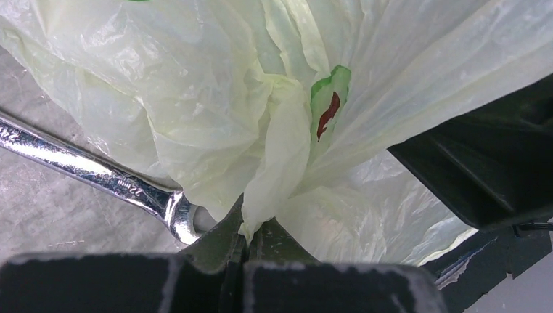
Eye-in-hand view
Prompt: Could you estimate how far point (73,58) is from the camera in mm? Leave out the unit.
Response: 174

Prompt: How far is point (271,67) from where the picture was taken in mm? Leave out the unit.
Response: 183

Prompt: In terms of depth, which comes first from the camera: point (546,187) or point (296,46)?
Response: point (546,187)

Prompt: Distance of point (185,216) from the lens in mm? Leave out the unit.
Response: 225

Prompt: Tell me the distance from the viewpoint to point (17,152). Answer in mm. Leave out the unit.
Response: 189

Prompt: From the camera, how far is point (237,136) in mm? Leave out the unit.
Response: 170

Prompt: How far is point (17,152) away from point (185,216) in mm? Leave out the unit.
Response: 112

